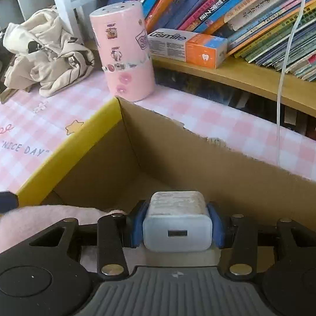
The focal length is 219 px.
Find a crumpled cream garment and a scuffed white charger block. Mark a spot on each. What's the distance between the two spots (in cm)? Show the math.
Crumpled cream garment: pixel (46, 51), depth ≈ 40.5 cm
Scuffed white charger block: pixel (178, 223), depth ≈ 11.0 cm
Gap across the image ≈ 41.6 cm
Depth gap = 40.5 - 11.0 = 29.5 cm
Total distance = √(gap across the image² + depth gap²) = √(41.6² + 29.5²) = 51.0 cm
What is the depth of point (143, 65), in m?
0.330
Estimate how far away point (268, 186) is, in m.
0.148
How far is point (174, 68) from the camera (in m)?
0.376
